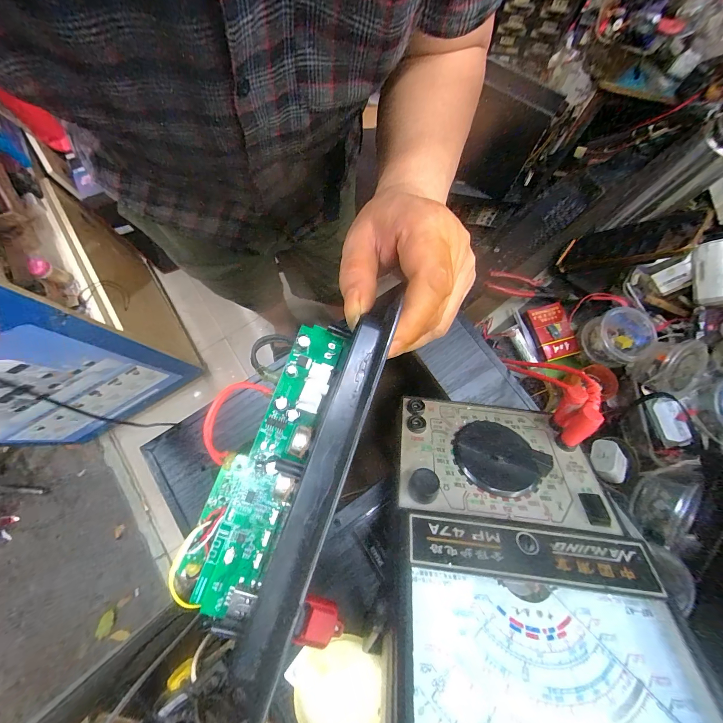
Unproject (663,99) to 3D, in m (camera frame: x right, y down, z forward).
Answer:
(0.639, -0.554, 0.676)

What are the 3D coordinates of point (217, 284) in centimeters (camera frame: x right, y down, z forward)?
(-35.7, -19.0, 79.1)

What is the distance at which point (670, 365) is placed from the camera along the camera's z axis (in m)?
0.390

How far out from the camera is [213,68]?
22.5cm

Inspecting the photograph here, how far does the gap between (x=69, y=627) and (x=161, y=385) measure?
1049 mm

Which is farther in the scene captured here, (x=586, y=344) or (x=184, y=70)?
(x=586, y=344)

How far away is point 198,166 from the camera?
335mm

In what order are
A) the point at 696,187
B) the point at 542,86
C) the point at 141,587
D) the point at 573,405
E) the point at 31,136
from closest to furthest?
the point at 573,405
the point at 696,187
the point at 542,86
the point at 31,136
the point at 141,587

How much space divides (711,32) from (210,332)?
5.245 ft

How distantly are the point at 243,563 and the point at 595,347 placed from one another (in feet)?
1.679

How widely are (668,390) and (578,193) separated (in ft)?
1.911

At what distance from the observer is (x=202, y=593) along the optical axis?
6.06 inches

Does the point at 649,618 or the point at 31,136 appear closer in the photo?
the point at 649,618

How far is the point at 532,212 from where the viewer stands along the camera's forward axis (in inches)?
35.16

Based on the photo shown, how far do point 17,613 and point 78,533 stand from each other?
0.966ft

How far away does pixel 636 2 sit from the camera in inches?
24.35

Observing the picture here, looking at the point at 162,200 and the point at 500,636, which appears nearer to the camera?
the point at 500,636

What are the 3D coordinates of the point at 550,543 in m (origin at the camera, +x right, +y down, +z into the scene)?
(0.081, 0.078, 0.137)

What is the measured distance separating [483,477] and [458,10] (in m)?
0.355

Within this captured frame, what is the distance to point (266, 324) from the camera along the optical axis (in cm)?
135.0

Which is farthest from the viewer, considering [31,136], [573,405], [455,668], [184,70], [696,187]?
[31,136]

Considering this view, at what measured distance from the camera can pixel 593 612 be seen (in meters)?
0.127

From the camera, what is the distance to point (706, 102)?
0.599 meters
